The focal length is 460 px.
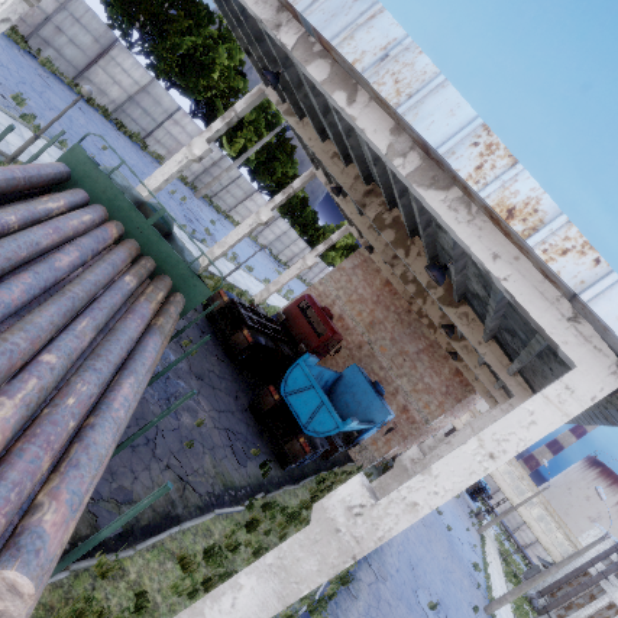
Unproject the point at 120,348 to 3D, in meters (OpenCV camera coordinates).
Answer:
(-2.18, 0.45, 5.37)

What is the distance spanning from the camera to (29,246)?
16.6 feet

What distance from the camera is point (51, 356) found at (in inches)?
170

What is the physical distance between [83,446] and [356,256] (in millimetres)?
25268

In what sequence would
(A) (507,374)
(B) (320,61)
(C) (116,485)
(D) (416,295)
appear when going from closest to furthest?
(B) (320,61), (C) (116,485), (A) (507,374), (D) (416,295)

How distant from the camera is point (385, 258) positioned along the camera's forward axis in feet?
64.6

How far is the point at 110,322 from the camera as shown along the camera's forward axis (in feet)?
20.1

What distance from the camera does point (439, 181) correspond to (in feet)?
19.8

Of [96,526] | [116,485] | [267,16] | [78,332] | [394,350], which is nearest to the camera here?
[78,332]

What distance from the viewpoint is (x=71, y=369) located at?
4891mm

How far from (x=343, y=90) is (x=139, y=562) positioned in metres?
8.85

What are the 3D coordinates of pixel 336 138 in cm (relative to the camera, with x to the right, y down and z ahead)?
(78, -486, 1300)

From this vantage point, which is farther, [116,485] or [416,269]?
[416,269]

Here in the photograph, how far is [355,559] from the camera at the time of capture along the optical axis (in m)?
5.39

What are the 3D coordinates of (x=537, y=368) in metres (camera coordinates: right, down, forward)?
(4.66, 1.19, 9.53)

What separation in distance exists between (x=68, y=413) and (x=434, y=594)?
2409 cm

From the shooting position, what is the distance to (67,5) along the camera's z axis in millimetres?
22346

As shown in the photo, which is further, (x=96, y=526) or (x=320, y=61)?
(x=96, y=526)

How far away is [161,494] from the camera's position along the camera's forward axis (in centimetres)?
349

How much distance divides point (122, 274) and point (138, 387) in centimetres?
225

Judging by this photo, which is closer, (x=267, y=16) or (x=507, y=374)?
(x=267, y=16)

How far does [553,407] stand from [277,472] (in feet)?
41.4

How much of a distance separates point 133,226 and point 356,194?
26.1 ft
